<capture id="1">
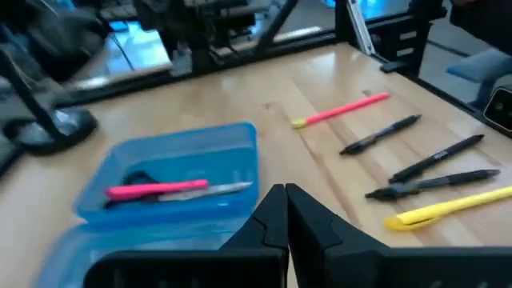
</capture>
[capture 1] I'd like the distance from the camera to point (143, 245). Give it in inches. 11.2 inches
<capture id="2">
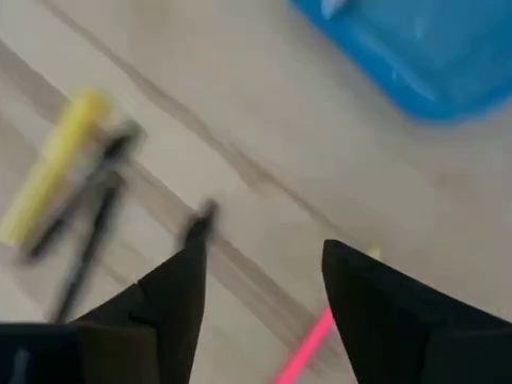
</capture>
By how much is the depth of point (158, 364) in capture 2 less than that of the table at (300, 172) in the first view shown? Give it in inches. 11.2 inches
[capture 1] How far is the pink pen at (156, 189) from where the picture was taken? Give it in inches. 13.2 inches
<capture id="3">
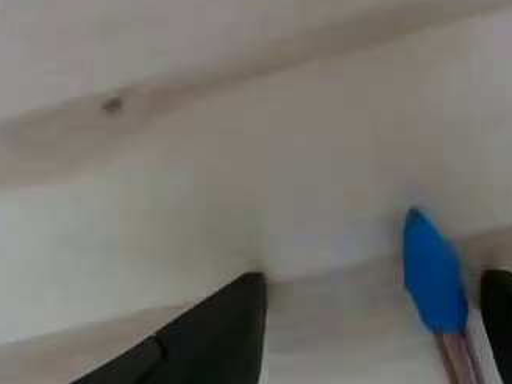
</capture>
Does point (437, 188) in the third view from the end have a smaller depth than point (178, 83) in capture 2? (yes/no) No
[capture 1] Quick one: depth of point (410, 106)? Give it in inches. 16.3 inches
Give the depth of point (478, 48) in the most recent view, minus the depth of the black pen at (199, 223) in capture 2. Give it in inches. -5.0 inches
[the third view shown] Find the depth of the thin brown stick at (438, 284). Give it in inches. 3.9 inches
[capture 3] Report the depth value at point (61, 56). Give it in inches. 3.9 inches
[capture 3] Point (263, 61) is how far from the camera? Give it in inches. 3.7 inches
